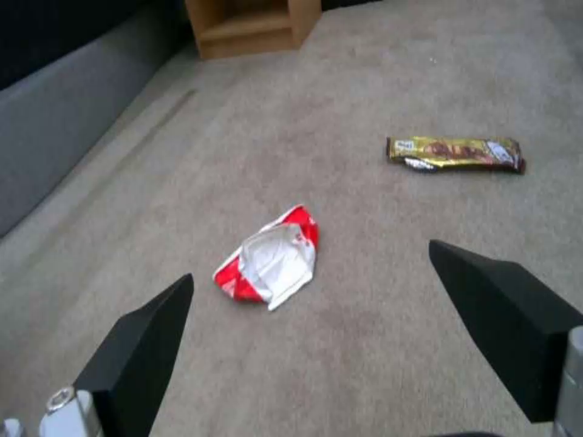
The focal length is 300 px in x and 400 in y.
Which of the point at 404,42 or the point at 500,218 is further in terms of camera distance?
the point at 404,42

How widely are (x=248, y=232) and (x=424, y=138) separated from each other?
1.082 feet

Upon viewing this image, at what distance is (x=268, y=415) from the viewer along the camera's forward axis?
0.311m

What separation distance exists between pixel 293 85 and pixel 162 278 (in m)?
0.519

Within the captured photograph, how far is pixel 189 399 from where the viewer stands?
13.32 inches

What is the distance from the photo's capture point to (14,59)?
0.668 metres

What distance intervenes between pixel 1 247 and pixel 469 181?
0.899 m

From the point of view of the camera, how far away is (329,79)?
783 mm

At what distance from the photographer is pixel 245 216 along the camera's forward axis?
51.4 cm

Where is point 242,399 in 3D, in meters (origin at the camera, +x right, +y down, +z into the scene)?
(-0.054, 0.153, 0.326)

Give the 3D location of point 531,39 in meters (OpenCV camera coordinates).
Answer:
(0.556, -0.302, 0.685)

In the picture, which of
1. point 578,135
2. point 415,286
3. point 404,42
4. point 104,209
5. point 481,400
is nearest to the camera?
point 481,400

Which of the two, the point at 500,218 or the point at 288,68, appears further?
the point at 288,68

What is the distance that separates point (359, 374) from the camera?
317mm

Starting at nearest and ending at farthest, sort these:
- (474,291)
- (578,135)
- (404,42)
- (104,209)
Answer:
(474,291) → (578,135) → (104,209) → (404,42)

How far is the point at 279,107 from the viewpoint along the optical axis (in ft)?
2.445

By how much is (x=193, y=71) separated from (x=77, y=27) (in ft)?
1.161

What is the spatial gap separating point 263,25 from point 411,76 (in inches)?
20.82

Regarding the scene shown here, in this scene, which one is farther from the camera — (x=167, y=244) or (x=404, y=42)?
(x=404, y=42)

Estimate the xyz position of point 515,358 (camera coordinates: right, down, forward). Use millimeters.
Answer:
(64, 31, 85)

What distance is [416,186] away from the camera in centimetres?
47.1

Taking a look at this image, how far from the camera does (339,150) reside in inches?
22.69

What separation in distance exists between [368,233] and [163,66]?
108.1cm
